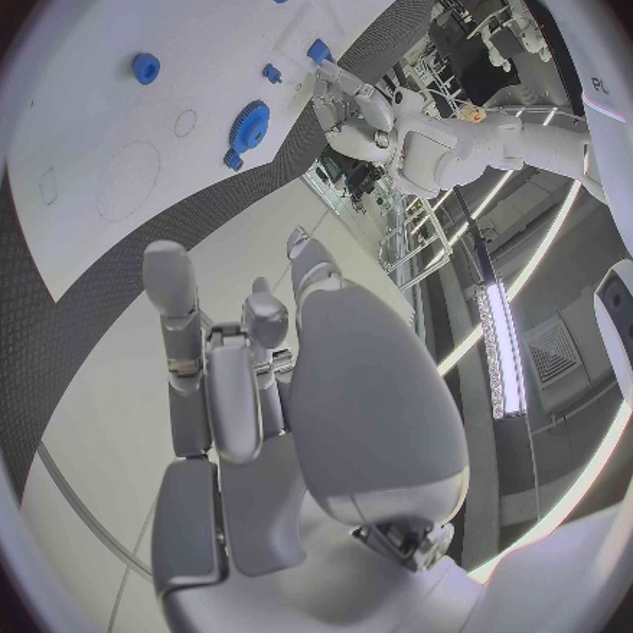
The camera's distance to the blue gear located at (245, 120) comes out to 16 cm.
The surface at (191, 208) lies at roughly 22 cm from the camera.
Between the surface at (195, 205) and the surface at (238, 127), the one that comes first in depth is the surface at (238, 127).
